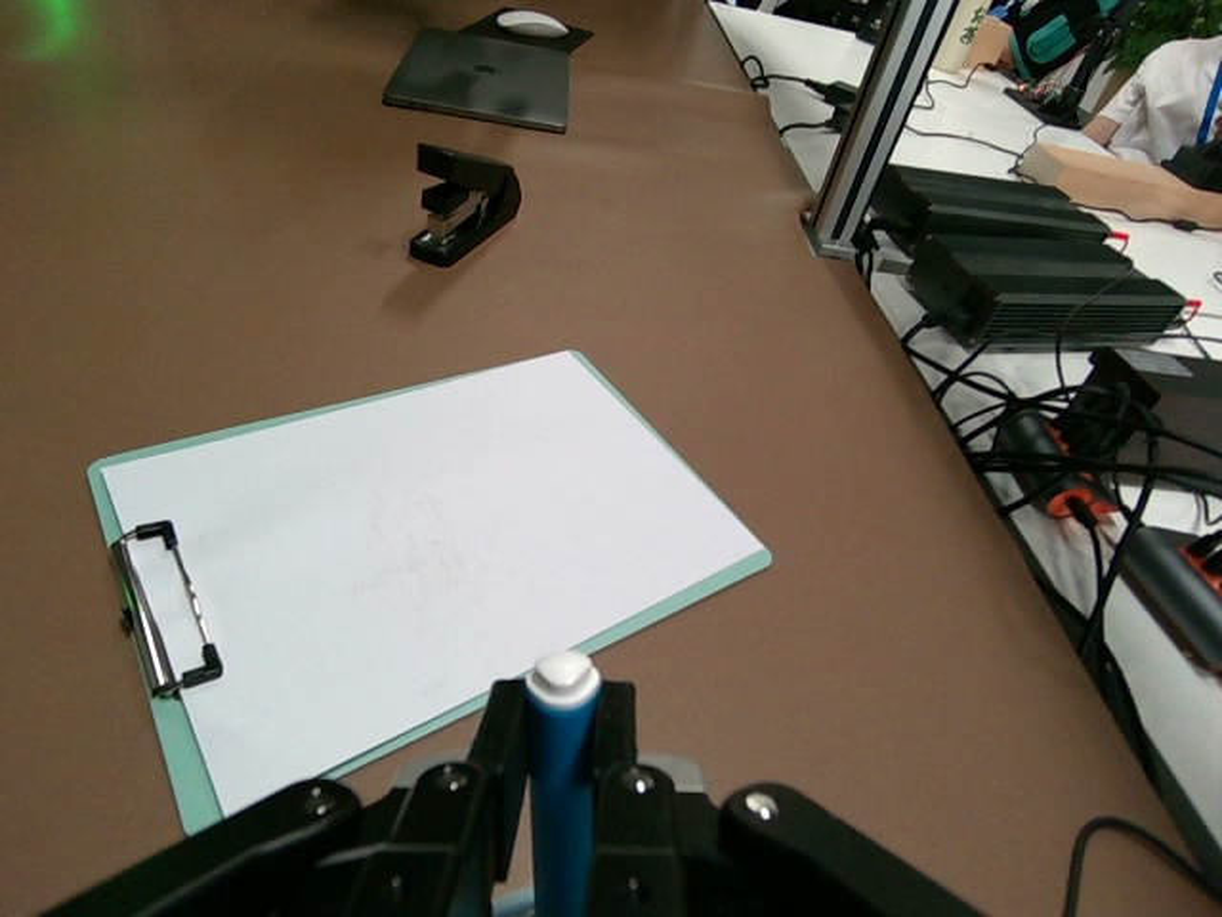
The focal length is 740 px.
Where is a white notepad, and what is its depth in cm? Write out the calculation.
Position in the image: (392, 549)
Endpoints: (210, 628), (711, 491)
Size in the image = sqrt((711 - 210)^2 + (628 - 491)^2) = 519 px
True size ≈ 28.1 cm
Depth = focal length * true size / size in the image = 740 * 28.1 / 519 = 40.1 cm
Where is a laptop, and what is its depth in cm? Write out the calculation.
Position in the image: (464, 75)
Endpoints: (400, 64), (567, 92)
Size in the image = sqrt((567 - 400)^2 + (92 - 64)^2) = 169 px
True size ≈ 21.1 cm
Depth = focal length * true size / size in the image = 740 * 21.1 / 169 = 92.4 cm
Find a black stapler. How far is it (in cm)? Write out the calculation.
Position in the image: (478, 199)
Endpoints: (461, 256), (471, 156)
Size in the image = sqrt((471 - 461)^2 + (256 - 156)^2) = 100 px
True size ≈ 8.0 cm
Depth = focal length * true size / size in the image = 740 * 8.0 / 100 = 59.2 cm
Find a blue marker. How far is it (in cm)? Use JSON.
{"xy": [562, 686], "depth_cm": 14.4}
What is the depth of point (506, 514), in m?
0.416
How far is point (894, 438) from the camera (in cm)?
54.8
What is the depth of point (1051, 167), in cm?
107.5
